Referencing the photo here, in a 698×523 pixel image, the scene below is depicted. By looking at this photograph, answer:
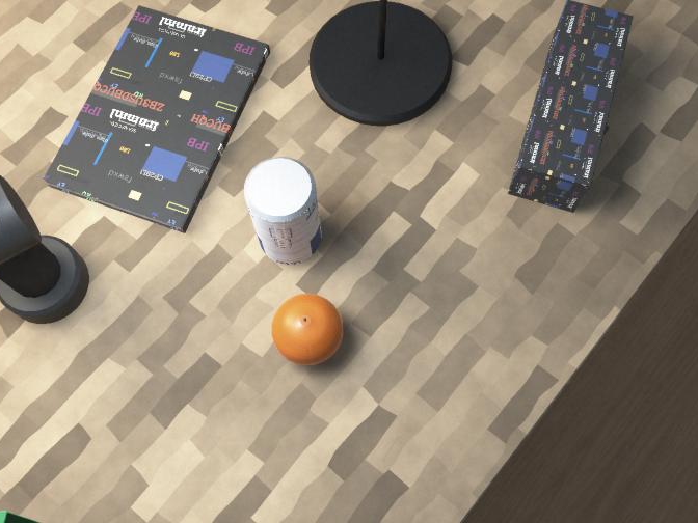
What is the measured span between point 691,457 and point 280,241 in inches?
39.14

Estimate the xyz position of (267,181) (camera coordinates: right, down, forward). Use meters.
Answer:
(-0.075, -0.074, 0.702)

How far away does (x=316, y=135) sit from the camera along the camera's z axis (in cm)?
85.7

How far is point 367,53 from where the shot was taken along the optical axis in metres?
0.87

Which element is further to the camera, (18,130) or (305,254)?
(18,130)

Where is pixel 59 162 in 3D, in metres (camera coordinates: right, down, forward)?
(-0.314, -0.108, 0.831)

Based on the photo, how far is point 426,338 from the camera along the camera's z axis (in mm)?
775

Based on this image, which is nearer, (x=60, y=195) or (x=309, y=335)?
(x=309, y=335)

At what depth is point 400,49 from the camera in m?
0.87

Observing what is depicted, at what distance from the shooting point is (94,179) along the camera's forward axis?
824mm

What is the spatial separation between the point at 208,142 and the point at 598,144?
0.41m

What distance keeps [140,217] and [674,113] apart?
1.959 ft

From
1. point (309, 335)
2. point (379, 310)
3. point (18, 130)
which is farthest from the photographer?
point (18, 130)

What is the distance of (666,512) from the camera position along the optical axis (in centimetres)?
134.3

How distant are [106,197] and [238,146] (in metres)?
0.15

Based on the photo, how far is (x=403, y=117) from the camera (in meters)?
0.85

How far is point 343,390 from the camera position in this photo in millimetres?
758

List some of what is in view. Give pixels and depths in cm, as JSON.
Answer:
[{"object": "box", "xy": [571, 107], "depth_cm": 78.9}, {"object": "book", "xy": [159, 118], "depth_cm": 84.8}, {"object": "can", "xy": [284, 209], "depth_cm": 69.3}]
